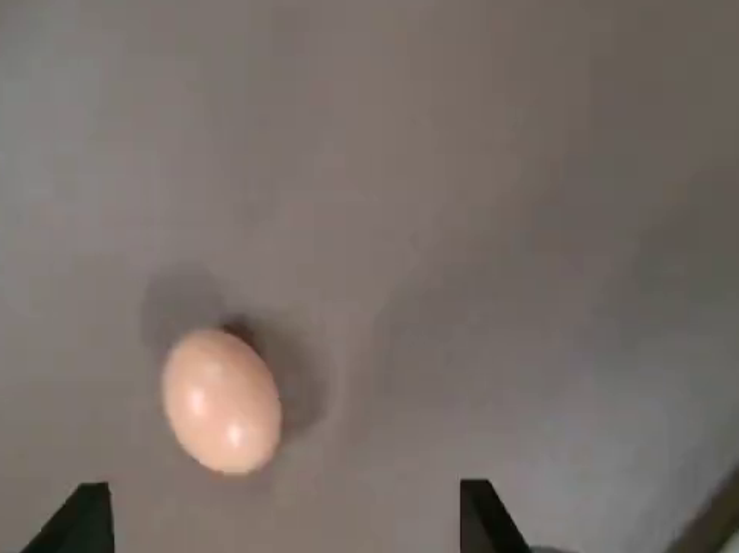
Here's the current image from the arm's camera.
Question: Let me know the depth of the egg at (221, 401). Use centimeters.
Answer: 21.9cm.

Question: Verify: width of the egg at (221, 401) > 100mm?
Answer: No.

